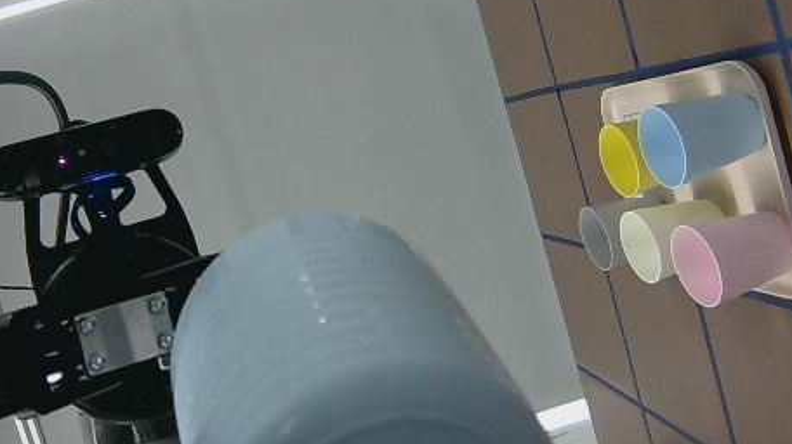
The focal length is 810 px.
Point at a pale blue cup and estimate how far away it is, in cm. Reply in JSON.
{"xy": [692, 137], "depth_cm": 68.1}
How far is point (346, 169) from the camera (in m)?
2.40
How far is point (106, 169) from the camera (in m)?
0.34
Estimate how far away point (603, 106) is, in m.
0.99
